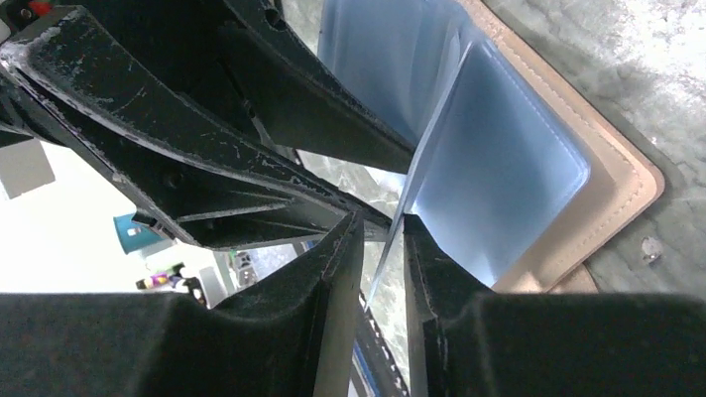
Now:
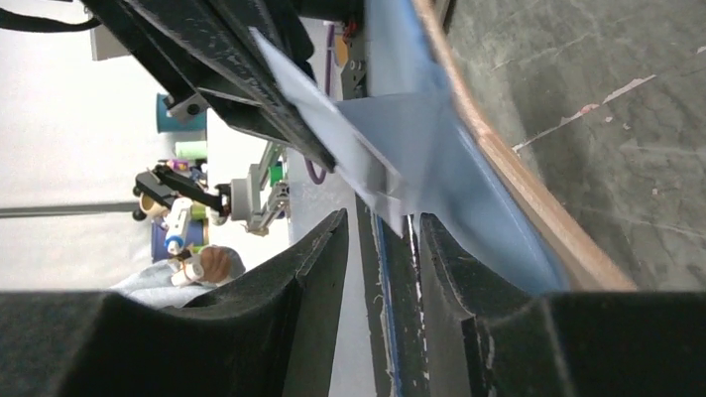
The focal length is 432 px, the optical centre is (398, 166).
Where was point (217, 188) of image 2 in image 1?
[186, 284]
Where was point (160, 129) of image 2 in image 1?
[126, 249]
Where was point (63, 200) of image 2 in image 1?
hidden
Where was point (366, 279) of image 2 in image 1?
hidden
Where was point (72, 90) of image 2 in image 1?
[24, 245]
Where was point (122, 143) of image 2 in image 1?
[92, 278]
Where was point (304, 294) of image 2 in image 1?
on the gripper
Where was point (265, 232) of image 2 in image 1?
hidden
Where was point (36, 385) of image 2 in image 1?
on the gripper
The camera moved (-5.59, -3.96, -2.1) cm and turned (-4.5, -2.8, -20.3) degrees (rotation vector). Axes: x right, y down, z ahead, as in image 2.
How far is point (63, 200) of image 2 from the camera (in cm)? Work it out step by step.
Match in image 1: hidden, so can't triangulate
Depth by eye ≈ 239.8 cm
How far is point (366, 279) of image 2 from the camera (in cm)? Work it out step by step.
Match in image 1: hidden, so can't triangulate
Depth by eye ≈ 43.5 cm
